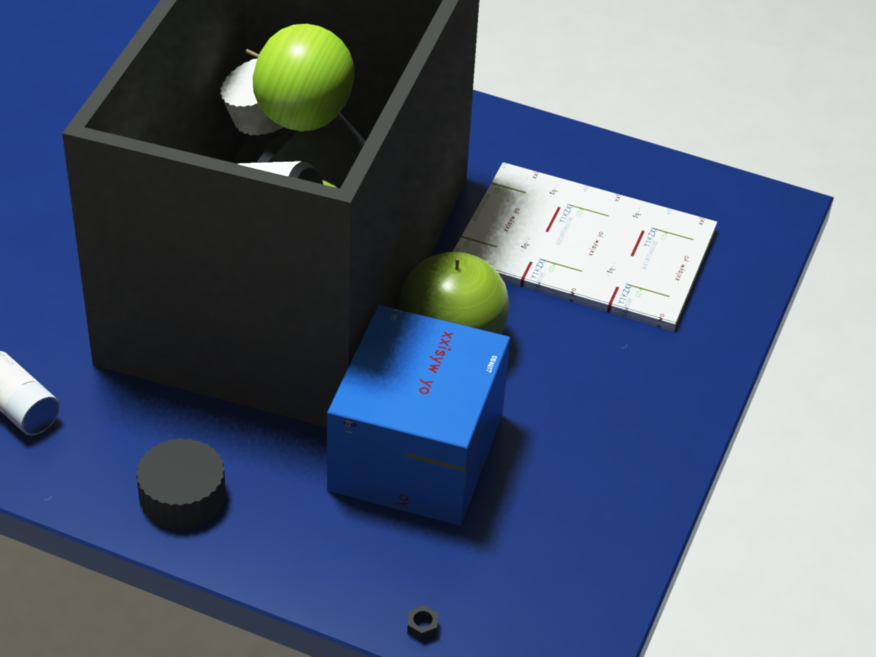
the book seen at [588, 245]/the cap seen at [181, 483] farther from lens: The book.
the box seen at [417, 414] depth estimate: 1.21 metres.
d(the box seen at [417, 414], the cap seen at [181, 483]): 0.17 metres.
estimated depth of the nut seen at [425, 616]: 1.19 metres.
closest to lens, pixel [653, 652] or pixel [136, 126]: Pixel [136, 126].
